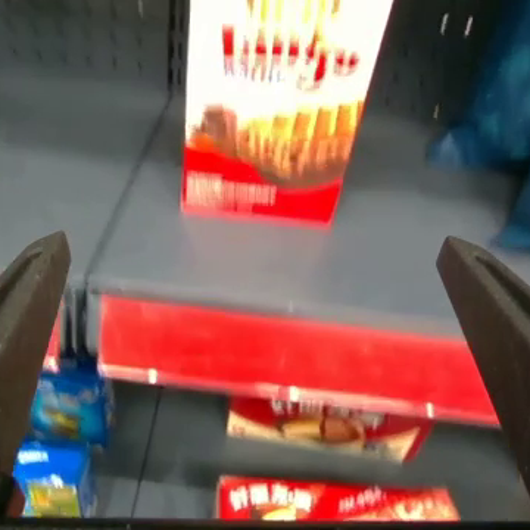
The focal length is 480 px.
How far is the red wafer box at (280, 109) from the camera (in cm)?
29.3
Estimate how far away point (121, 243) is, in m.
0.292
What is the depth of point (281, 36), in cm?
25.9
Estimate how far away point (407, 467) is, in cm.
67.1
